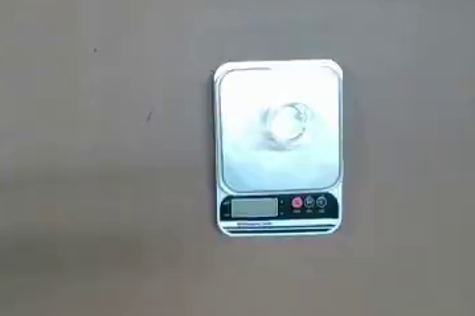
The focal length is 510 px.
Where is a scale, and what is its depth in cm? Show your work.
Pixel: (279, 154)
Endpoints: (277, 61), (279, 234)
Span in pixels = sqrt((279 - 277)^2 + (234 - 61)^2) = 173 px
Actual span: about 20.1 cm
Depth = focal length * actual span / span in pixels = 510 * 20.1 / 173 = 59.3 cm
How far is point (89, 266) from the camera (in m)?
0.63
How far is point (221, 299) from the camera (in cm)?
63.5
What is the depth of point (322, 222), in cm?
60.4
